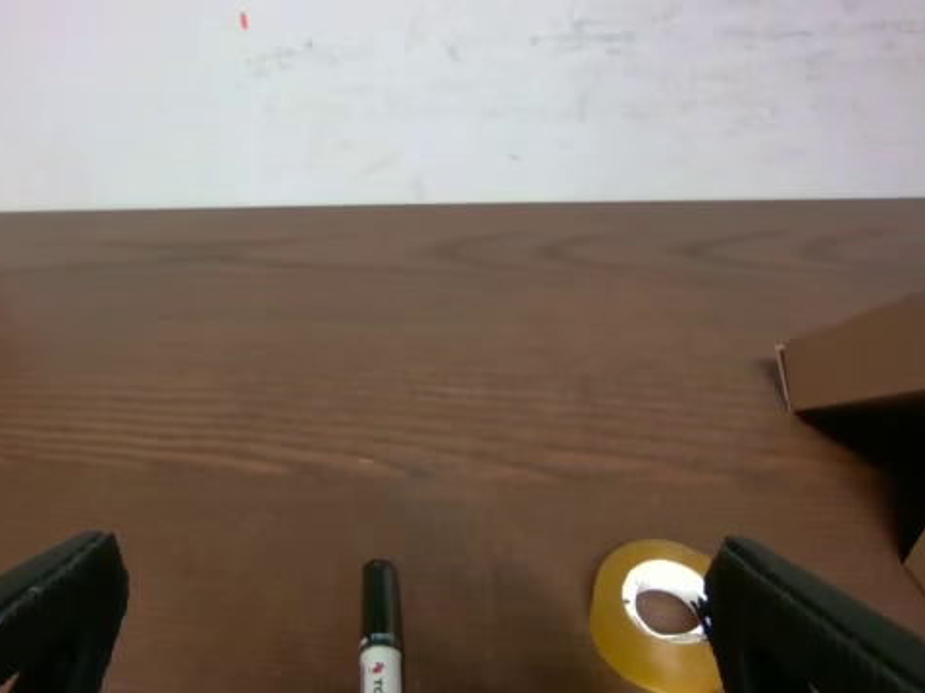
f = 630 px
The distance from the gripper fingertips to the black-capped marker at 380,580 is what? 17.1 cm
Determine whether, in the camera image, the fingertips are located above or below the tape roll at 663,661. above
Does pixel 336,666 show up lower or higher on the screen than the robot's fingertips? lower
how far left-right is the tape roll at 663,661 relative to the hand 9.0 cm right
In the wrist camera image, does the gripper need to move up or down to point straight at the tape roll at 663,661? down
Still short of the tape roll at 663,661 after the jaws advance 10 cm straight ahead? no
